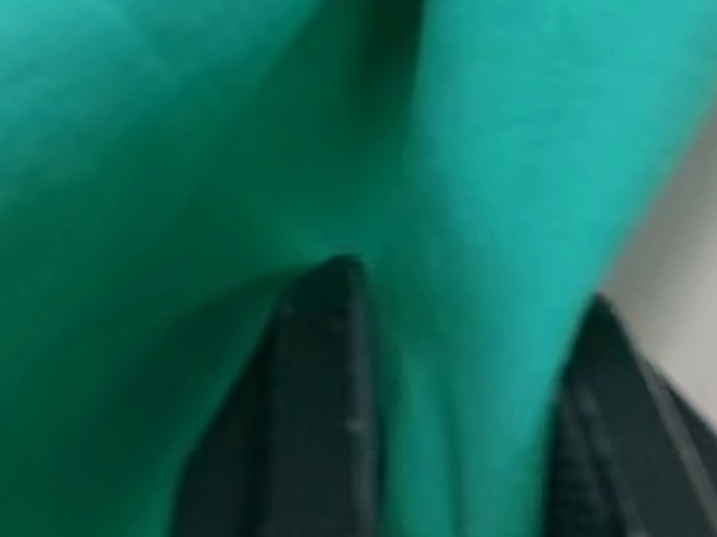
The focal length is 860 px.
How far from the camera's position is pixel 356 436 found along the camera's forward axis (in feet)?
0.20

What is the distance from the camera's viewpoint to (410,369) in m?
0.07

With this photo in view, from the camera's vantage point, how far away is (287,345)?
6.7 cm

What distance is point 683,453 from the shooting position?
6.4 cm

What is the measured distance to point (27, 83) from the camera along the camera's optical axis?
0.195 feet

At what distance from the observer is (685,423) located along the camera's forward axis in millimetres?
66

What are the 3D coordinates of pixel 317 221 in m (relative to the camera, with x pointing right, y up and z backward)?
(-0.004, 0.005, -0.084)

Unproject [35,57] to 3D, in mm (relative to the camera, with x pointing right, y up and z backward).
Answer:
(-23, 15, -60)

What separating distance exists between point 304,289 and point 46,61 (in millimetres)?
27

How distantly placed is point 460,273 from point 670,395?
0.02m

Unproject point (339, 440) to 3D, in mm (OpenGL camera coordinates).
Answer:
(-1, -12, -62)

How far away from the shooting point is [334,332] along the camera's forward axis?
6.8 cm

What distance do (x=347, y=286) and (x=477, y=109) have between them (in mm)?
18

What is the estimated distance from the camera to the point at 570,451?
6.5 cm

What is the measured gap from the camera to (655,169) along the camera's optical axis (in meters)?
0.07

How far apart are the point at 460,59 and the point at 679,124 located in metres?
0.02

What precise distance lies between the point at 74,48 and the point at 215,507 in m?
0.04
